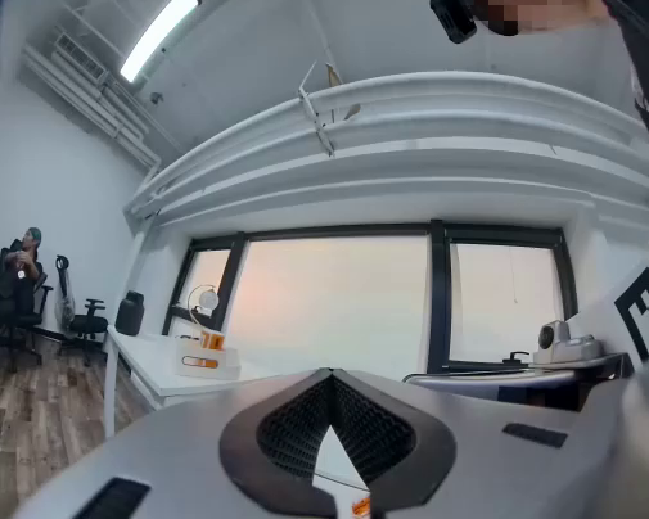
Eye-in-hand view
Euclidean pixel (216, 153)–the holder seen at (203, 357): 1290 millimetres
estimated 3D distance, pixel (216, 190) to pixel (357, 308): 1586 millimetres
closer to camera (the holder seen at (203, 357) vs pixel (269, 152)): the holder seen at (203, 357)
